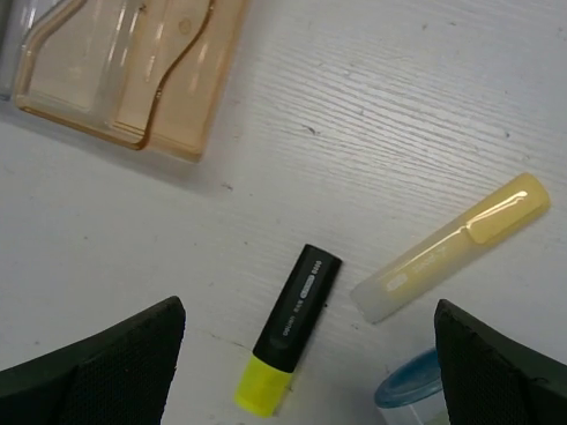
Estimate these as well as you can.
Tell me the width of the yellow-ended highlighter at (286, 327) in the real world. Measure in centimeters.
~2.6 cm
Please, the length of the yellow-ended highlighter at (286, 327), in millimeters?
~105 mm
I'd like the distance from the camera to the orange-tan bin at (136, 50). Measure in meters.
~0.286 m
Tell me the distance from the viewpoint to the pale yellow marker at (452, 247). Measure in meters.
~0.245 m
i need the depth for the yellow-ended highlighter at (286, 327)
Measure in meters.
~0.261 m
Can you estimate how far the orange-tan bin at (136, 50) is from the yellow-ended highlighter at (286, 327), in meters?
~0.200 m
